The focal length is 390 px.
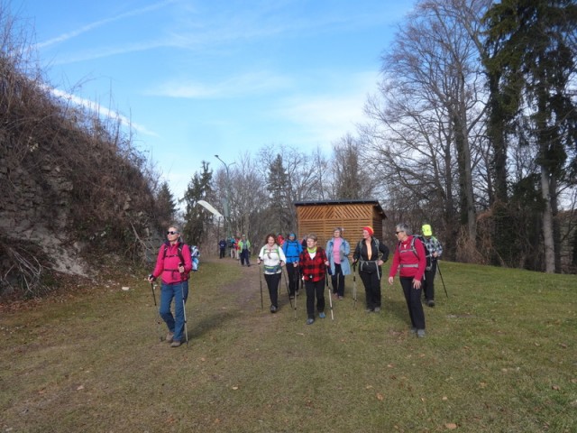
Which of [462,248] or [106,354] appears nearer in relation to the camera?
[106,354]

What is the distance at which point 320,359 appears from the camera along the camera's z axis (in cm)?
584

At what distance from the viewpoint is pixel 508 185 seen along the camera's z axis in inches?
1045

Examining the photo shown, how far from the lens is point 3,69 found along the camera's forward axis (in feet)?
41.1

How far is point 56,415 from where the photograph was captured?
170 inches

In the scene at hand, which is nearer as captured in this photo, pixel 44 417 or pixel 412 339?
pixel 44 417

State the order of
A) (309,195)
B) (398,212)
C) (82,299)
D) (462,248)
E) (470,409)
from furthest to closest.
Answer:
(309,195), (398,212), (462,248), (82,299), (470,409)

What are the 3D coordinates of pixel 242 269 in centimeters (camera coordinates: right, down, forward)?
(-253, 288, 2120)

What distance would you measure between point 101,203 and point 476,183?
2802 centimetres

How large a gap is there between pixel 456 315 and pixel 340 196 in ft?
131

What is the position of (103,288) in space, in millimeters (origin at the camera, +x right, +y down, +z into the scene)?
(-5988, 2317, 12555)

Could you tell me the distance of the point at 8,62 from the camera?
1266 centimetres

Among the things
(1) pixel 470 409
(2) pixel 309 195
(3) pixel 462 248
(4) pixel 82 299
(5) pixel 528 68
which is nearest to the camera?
(1) pixel 470 409

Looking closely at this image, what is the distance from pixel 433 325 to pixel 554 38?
1952 centimetres

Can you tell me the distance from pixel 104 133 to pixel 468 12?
2695 cm

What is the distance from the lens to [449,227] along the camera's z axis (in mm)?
31250

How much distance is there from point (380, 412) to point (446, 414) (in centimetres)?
68

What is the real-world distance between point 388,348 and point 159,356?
367 centimetres

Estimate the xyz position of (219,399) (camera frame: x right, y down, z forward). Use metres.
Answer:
(-0.82, 2.17, 4.62)

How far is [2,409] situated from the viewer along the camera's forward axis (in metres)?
4.50

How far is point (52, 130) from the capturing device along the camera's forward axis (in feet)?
47.4

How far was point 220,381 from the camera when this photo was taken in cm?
516

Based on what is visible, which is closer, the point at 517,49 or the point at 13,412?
the point at 13,412
